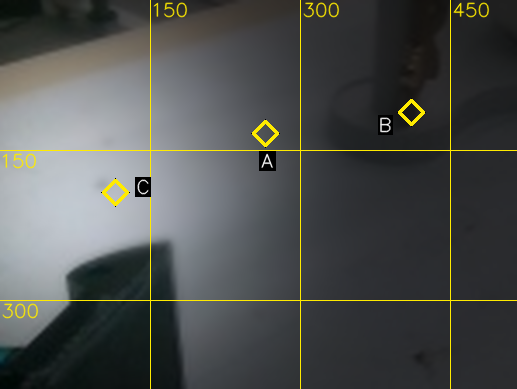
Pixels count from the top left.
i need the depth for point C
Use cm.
31.6 centimetres
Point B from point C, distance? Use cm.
12.9 centimetres
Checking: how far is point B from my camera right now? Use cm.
33.1 centimetres
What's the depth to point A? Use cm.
35.3 centimetres
